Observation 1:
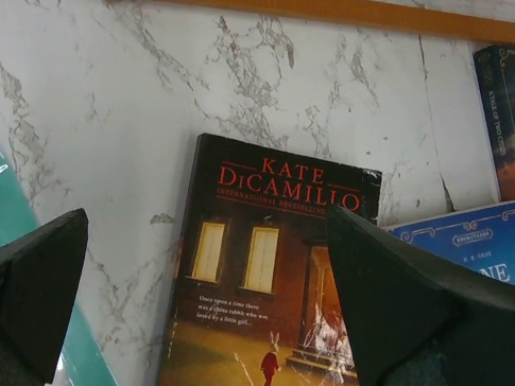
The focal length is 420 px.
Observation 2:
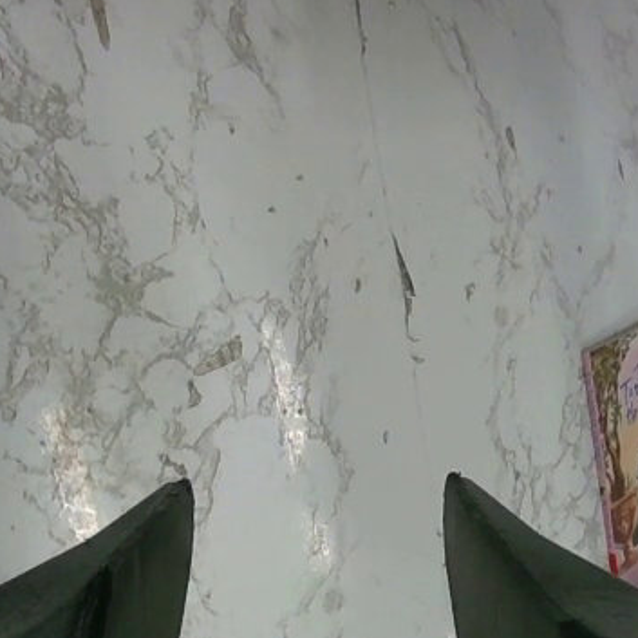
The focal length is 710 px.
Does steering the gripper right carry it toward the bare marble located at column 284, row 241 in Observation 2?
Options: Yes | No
No

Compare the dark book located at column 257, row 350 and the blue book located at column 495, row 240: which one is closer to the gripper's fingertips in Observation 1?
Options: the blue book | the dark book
the dark book

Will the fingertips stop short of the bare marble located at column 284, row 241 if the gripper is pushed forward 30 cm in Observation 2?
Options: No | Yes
No

